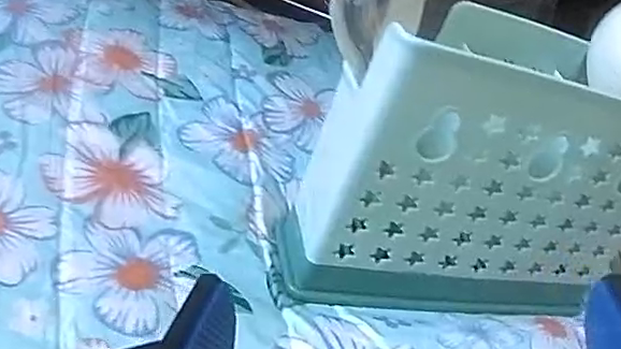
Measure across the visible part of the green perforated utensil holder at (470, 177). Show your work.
Physical size ≈ 15.5 cm
Edges: (441, 309), (555, 32)
Size in the image = sqrt((555 - 441)^2 + (309 - 32)^2) = 300 px
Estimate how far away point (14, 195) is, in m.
0.251
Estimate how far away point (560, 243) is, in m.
0.340
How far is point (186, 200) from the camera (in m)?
0.309
